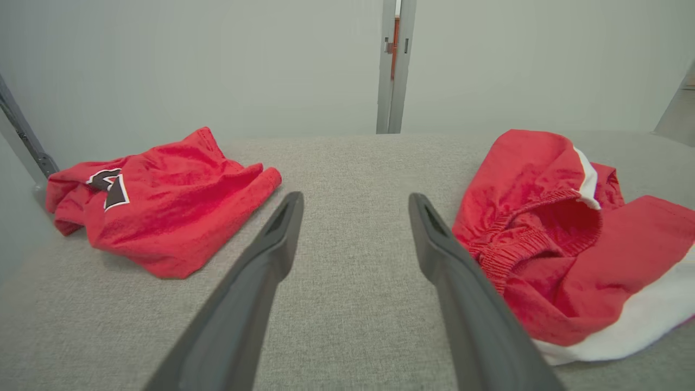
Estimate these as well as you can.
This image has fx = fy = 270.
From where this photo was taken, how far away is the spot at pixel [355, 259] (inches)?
About 9.1 inches.
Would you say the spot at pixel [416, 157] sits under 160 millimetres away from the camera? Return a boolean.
False
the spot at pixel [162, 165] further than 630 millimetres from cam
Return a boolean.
False
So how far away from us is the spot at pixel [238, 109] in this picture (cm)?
About 70.8 centimetres.
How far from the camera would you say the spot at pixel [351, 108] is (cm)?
About 73.5 centimetres.
